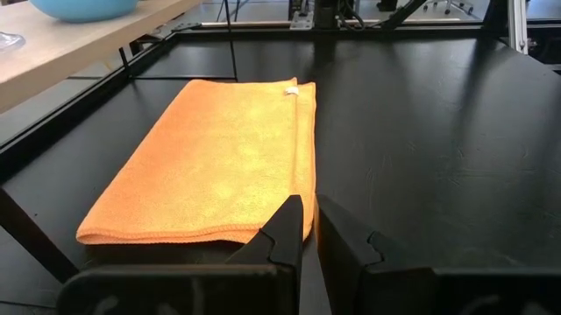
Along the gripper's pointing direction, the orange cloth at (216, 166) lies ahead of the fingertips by 17.7 cm.
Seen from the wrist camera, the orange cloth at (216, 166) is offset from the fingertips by 7.9 cm to the left.
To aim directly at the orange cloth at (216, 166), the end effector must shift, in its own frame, down.
